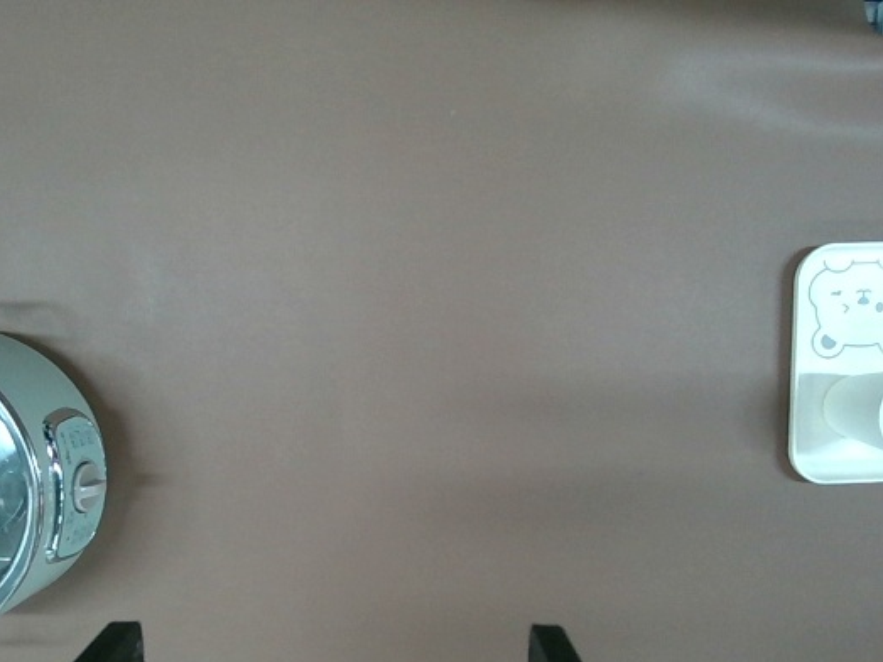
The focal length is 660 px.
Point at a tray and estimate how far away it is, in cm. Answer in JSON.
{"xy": [845, 465], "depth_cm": 60.9}
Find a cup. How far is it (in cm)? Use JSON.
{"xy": [851, 414], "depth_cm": 57.3}
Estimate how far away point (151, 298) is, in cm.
59.4
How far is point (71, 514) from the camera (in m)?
0.508
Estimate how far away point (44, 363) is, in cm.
55.7
